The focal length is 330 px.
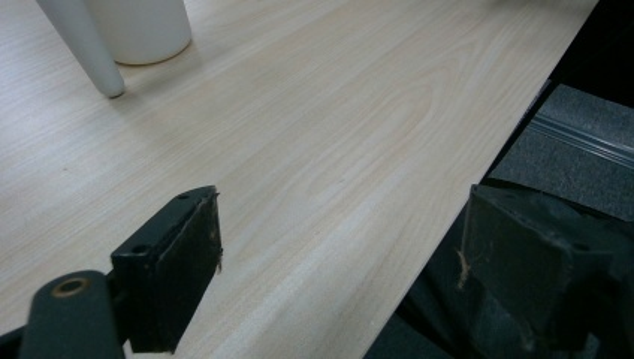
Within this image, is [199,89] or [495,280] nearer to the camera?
[495,280]

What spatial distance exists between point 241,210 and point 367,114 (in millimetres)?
103

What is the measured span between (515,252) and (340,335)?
0.078 metres

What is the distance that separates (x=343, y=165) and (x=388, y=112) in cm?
5.6

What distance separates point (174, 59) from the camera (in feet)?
0.835

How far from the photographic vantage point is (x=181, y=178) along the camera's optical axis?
177 millimetres

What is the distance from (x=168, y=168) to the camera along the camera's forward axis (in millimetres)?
182

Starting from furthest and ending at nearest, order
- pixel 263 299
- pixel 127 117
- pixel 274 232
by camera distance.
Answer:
1. pixel 127 117
2. pixel 274 232
3. pixel 263 299

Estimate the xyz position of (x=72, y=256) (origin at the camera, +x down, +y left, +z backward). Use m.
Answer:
(0.035, 0.112, -0.148)

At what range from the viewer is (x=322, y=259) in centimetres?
14.7

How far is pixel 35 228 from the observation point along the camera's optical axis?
0.158m

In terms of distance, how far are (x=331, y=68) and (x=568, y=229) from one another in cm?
20.7

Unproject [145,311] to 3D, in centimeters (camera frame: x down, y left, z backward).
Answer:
(2.7, 3.5, -6.5)

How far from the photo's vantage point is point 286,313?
13.2cm

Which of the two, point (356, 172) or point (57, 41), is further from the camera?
point (57, 41)

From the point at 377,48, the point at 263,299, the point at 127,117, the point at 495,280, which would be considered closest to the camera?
the point at 495,280

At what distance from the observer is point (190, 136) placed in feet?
0.650

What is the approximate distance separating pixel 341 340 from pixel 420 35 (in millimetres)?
254

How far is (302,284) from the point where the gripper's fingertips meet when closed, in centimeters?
4.9

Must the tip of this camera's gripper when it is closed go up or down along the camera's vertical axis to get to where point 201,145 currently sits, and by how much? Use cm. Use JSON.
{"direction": "up", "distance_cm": 2.8}

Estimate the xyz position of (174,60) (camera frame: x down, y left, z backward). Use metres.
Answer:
(-0.094, 0.112, -0.253)

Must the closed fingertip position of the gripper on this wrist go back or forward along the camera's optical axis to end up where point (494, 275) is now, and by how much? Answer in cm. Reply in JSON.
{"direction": "back", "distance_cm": 3.1}

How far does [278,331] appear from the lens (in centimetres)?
12.8

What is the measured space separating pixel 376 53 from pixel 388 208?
150 mm

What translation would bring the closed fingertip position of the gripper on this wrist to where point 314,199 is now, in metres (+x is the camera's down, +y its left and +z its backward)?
(0.003, 0.011, -0.055)

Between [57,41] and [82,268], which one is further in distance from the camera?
[57,41]

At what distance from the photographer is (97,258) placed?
0.147m
